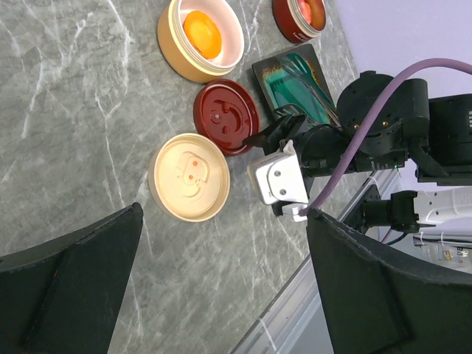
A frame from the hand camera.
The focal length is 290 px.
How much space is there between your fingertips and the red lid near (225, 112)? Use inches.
12.7 inches
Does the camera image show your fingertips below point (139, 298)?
no
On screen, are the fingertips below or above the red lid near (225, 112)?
below
